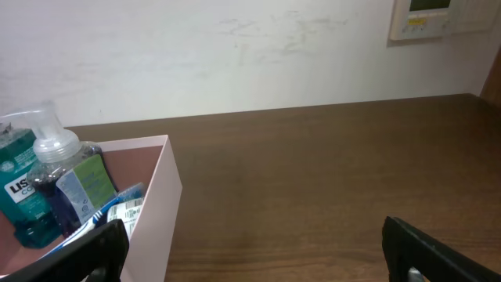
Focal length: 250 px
**Question:** sideways move needed to align with the box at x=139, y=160? Measure in metres. Round it.
**Answer:** I'd say 0.15 meters left.

**Question:** By how much should the gripper move forward to bring its tips level with the box? Measure in metres. Round it.
**Answer:** 0.24 meters along the approach axis.

